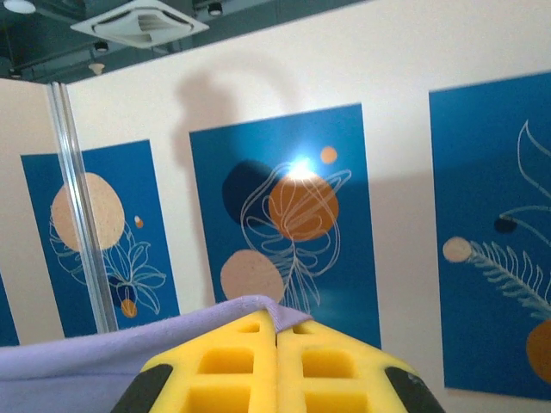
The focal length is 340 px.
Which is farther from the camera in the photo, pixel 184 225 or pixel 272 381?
pixel 184 225

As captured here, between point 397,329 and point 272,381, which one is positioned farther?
point 397,329

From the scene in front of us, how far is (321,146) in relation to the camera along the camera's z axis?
71.9 cm

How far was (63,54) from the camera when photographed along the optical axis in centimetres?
352.4

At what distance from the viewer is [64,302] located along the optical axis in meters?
0.93

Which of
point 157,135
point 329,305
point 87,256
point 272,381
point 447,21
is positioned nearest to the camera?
point 272,381

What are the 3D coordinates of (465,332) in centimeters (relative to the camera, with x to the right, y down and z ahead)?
(38.9, 25.6, 68.1)

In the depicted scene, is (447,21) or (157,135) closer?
(447,21)

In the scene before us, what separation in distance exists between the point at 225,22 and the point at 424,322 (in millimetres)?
3738

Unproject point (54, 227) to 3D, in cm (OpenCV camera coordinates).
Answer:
(-60.0, 5.8, 91.8)

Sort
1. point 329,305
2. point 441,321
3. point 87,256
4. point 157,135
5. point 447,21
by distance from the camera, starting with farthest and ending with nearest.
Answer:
point 87,256 > point 157,135 > point 329,305 > point 441,321 > point 447,21

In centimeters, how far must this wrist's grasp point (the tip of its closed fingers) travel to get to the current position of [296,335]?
1.9

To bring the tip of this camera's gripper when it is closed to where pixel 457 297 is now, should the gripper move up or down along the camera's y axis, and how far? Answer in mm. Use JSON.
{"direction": "down", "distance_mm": 149}

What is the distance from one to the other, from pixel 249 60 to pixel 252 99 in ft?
0.27

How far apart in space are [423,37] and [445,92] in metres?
0.11

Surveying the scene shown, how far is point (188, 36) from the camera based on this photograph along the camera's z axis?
3.64 m

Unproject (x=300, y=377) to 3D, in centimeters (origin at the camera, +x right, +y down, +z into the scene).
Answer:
(0.5, 3.1, 6.1)

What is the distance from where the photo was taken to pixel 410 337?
0.72 metres

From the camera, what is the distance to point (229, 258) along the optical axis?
0.85 metres

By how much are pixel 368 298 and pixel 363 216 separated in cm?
18.4

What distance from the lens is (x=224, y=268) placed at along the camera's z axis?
864 millimetres

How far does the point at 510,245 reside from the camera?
62.4 centimetres

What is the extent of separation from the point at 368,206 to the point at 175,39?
3.68 meters

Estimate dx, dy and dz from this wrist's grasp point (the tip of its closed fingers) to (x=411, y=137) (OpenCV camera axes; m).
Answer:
(0.265, -0.168, 0.559)

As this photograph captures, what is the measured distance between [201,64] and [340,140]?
0.37 m

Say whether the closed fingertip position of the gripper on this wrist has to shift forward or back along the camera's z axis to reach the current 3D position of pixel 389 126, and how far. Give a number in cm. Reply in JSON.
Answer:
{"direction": "forward", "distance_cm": 57.0}

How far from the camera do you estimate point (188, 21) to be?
3310 mm
